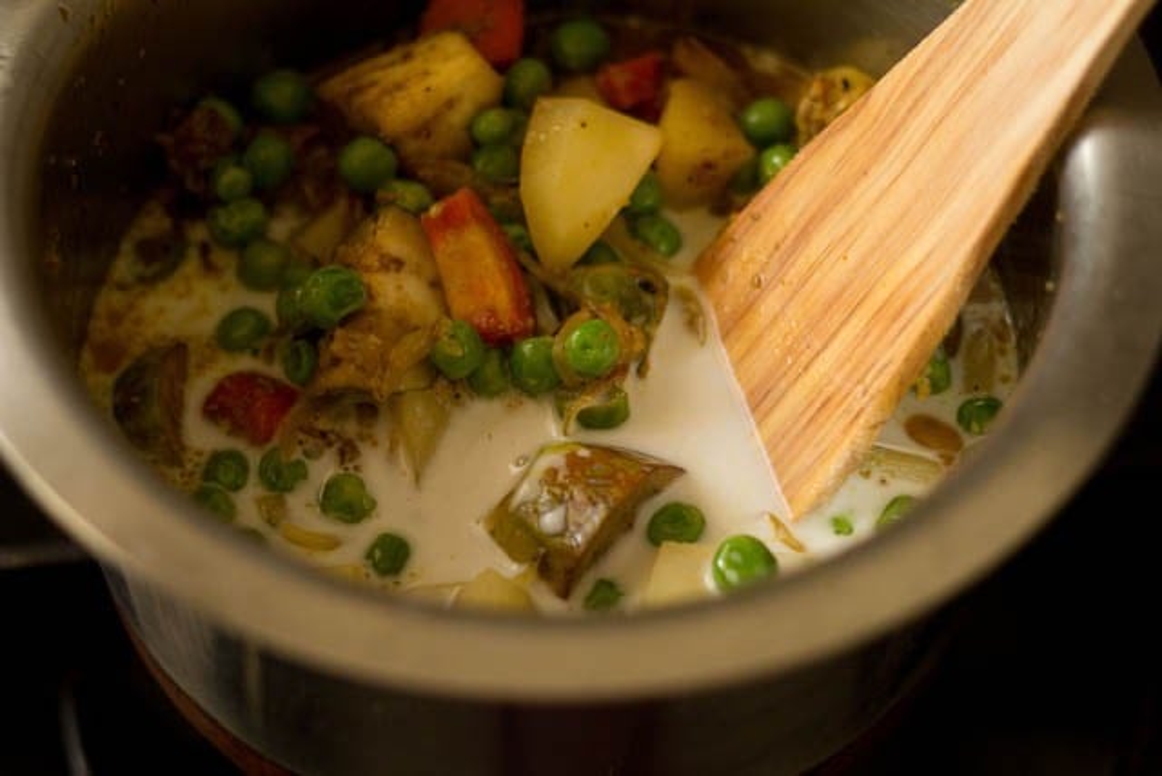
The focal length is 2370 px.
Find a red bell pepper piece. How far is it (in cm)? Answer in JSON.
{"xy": [478, 268], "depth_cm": 37.4}
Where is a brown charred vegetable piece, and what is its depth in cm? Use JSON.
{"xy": [574, 507], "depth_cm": 35.0}
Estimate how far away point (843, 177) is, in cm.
36.2
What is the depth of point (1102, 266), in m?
0.32
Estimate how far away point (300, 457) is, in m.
0.36
